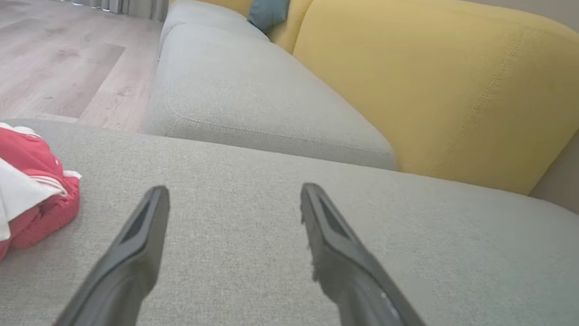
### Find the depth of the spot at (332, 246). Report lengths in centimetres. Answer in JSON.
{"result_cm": 8.2}

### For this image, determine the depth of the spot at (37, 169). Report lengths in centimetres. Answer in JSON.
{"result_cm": 22.4}

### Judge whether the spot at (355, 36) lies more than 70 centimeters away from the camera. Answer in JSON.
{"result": true}

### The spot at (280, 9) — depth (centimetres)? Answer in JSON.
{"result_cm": 180.2}

